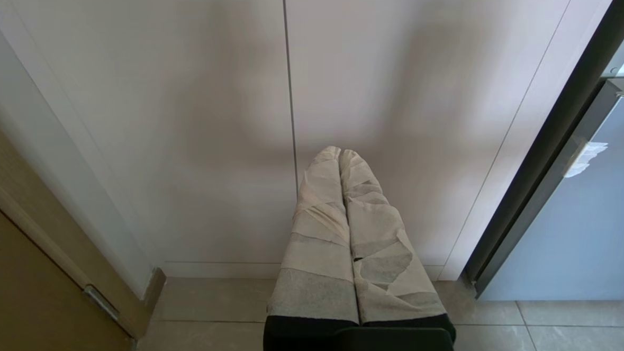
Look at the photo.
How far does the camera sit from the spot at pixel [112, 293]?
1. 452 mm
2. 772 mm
2.
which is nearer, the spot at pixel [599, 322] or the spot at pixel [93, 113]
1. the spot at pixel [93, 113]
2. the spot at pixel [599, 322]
1.
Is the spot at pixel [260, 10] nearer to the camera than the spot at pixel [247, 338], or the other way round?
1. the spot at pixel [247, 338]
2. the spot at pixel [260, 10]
2.
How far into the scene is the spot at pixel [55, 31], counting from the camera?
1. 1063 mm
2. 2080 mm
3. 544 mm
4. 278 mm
3.
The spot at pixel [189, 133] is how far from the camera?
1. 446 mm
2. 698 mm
2.
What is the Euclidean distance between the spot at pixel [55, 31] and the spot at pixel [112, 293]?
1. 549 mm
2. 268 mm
1.
